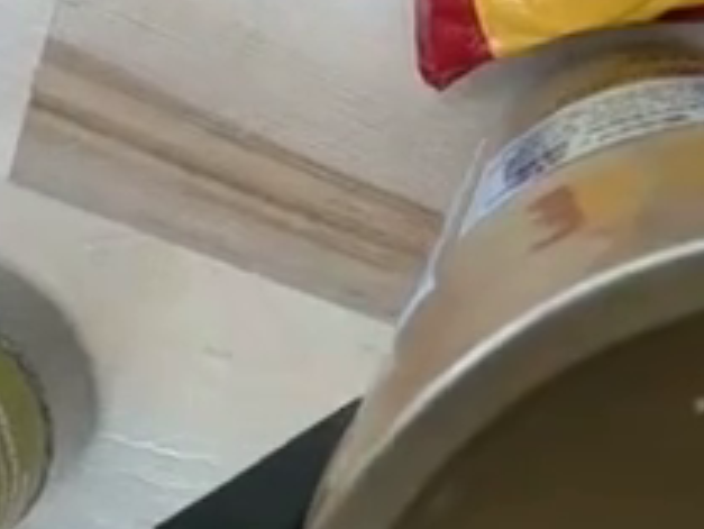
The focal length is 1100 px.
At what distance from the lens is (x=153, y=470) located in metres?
0.184

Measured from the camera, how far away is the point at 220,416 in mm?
180

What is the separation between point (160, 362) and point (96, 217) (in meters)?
0.024

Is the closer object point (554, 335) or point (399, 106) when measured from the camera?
point (554, 335)

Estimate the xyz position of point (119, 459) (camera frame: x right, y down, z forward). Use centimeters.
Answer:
(-3.5, 3.1, 18.5)

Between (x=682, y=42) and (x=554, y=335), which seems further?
(x=682, y=42)

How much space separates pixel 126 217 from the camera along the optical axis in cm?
17.3

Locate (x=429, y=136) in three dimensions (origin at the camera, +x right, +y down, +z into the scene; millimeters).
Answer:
(12, -19, 162)

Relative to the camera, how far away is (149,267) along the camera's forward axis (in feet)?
0.574

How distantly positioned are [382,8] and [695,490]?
0.364ft

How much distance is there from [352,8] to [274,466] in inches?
3.38

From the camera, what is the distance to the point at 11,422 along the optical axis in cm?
16.2

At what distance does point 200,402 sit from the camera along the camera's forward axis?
7.07 inches

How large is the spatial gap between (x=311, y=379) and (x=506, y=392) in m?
0.118

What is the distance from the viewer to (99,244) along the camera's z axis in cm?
17.5

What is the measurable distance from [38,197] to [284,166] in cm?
3.6

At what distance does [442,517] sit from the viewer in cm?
6.2

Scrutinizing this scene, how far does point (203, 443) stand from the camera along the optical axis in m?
0.181

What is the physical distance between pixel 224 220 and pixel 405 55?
0.037 metres

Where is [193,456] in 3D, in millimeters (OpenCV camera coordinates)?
(-24, 30, 182)
